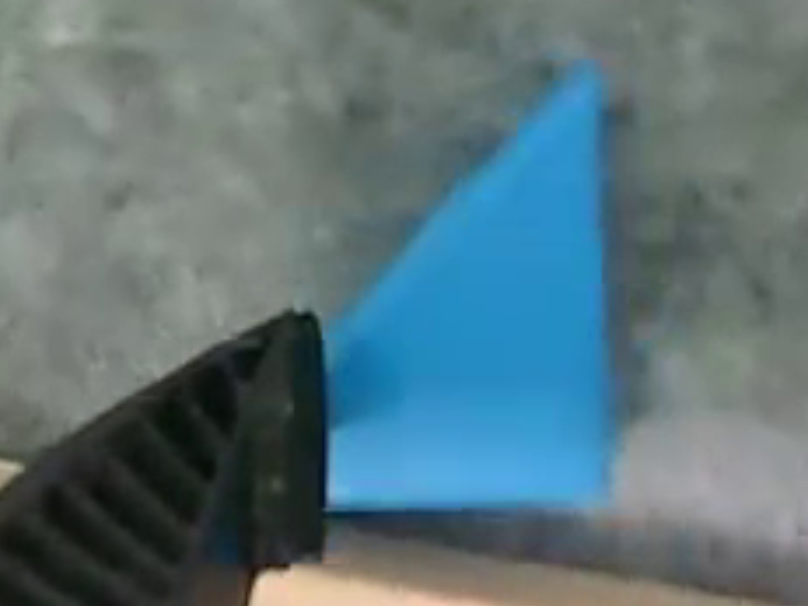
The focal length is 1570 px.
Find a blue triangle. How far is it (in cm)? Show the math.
Position in the image: (470, 359)
Edges: (372, 288), (603, 288)
Span in pixels = 603 − 372 = 231 px
Actual span ≈ 1.8 cm
Depth = focal length × actual span / span in pixels = 1570 × 1.8 / 231 = 12.2 cm
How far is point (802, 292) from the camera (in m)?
0.129
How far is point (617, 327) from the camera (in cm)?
13.0
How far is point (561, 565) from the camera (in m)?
0.135
